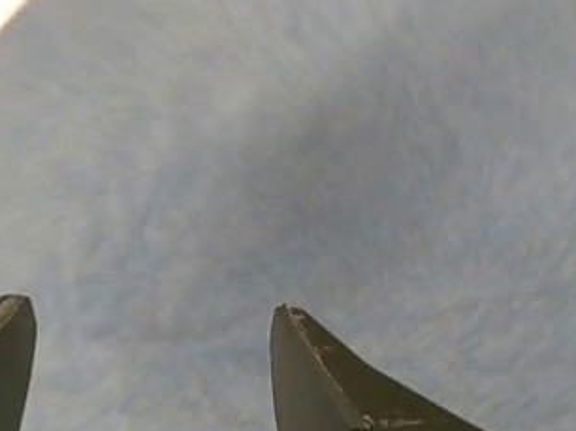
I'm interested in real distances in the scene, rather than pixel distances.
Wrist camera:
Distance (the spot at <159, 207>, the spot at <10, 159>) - 3.9 inches
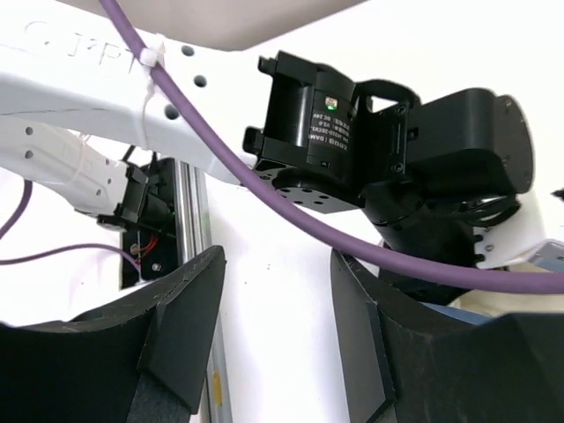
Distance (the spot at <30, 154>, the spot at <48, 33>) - 7.0 inches
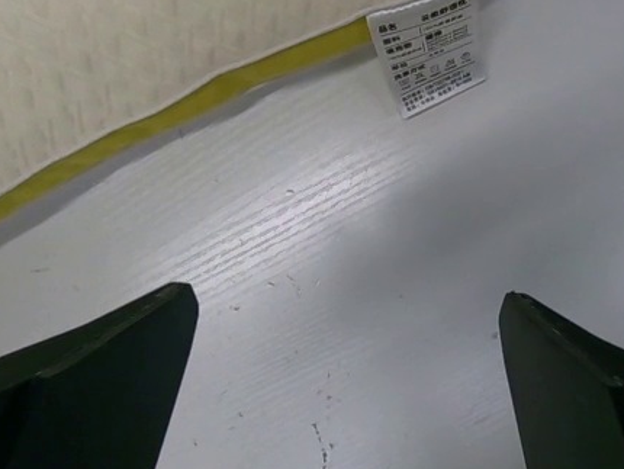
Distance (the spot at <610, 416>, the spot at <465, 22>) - 8.7 inches
